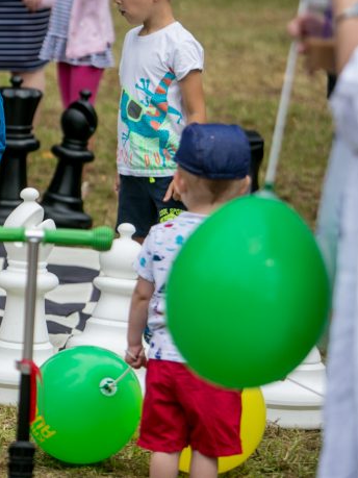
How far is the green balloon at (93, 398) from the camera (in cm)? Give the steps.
Edge pixels: (87, 345), (87, 465)
Actual span ≈ 28.1 cm
Span in pixels = 465 - 345 = 120 px
Focal length ≈ 2550 px
Distance = focal length · actual span / span in pixels = 2550 · 28.1 / 120 = 597.1 cm
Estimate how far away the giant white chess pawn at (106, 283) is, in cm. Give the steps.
Edge pixels: (123, 223), (99, 347)
Actual span ≈ 34.2 cm
Span in pixels = √((123 - 99)² + (347 - 223)²) = 126 px
Distance = focal length · actual span / span in pixels = 2550 · 34.2 / 126 = 692.1 cm
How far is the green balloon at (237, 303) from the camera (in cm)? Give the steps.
Edge pixels: (247, 195), (247, 388)
Actual span ≈ 33.6 cm
Span in pixels = 388 - 195 = 193 px
Distance = focal length · actual span / span in pixels = 2550 · 33.6 / 193 = 443.9 cm
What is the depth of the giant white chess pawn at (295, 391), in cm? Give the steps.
Edge pixels: (315, 346), (315, 429)
Actual span ≈ 22.1 cm
Span in pixels = 429 - 346 = 83 px
Distance = focal length · actual span / span in pixels = 2550 · 22.1 / 83 = 679.0 cm
